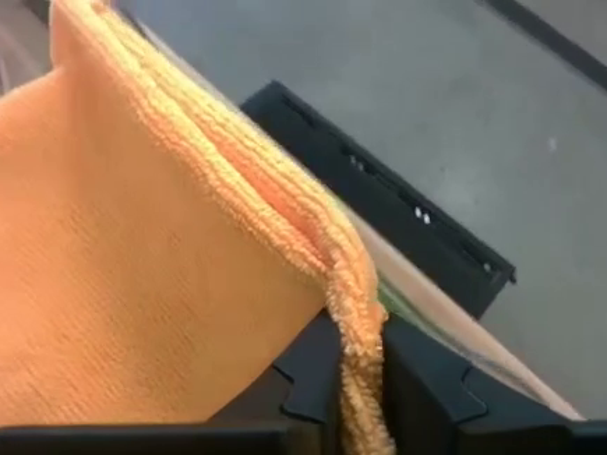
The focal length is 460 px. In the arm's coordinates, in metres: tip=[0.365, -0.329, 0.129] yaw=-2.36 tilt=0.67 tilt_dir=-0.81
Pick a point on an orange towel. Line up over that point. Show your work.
Orange towel: at (120, 250)
Spot straight below the gripper: (368, 327)
Gap right in the image ≈ -0.078 m
Gap up in the image ≈ 0.029 m
Image right, in the arm's axes = (cos(yaw), sin(yaw)) = (cos(-2.36), sin(-2.36)) = (-0.710, -0.704)
Image up, in the arm's axes = (-sin(yaw), cos(yaw)) = (0.704, -0.710)
Move = gap right · image right + gap up · image up = -0.078 · (-0.710, -0.704) + 0.029 · (0.704, -0.710) = (0.076, 0.034) m
Goal = tip + move = (0.365, -0.329) + (0.076, 0.034) = (0.441, -0.295) m
Distance to move = √(0.076² + 0.034²) = 0.083 m
Lined up before moving (within 0.02 m)? 0.083 ≥ 0.02, so no
